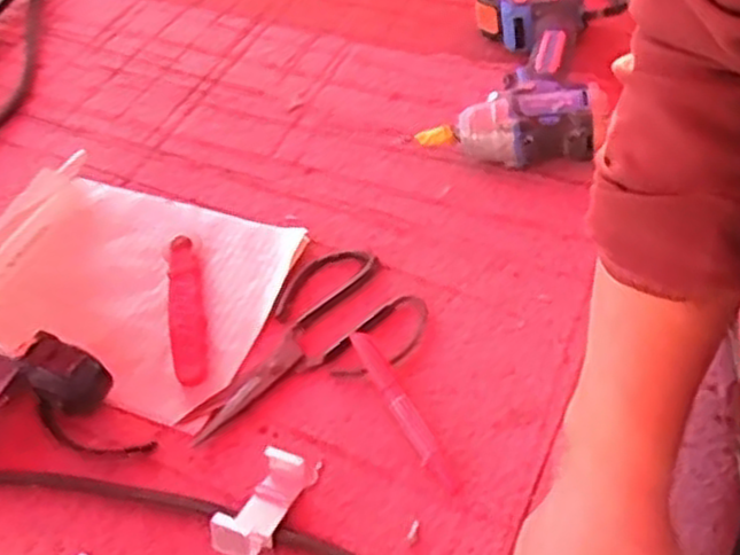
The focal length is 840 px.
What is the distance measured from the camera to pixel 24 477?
63.1 centimetres

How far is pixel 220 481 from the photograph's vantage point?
2.020 feet

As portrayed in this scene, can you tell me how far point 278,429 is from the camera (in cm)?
63.0

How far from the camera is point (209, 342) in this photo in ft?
2.23

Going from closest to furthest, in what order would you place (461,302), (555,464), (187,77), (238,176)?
(555,464) → (461,302) → (238,176) → (187,77)

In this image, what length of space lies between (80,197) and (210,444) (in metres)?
0.31

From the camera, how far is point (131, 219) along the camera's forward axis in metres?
0.79

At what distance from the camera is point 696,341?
0.38 m

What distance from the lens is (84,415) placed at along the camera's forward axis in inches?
25.78

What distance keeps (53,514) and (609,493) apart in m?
0.40

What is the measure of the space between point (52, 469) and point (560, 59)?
543 mm

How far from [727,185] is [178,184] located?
1.856 ft

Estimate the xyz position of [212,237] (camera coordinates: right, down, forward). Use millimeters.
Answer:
(-136, -36, 752)

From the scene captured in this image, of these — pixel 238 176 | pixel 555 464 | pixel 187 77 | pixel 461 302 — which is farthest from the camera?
pixel 187 77

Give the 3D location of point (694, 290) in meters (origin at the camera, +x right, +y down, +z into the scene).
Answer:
(0.146, 0.006, 0.368)

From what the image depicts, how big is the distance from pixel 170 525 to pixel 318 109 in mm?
428

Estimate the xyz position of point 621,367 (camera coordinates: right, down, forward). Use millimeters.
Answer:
(117, 42, 388)

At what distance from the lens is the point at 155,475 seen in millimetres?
623

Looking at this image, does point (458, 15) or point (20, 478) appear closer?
point (20, 478)

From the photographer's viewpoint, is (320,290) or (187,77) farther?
(187,77)

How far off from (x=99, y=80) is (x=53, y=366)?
0.41 m

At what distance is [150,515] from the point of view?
60.4 cm
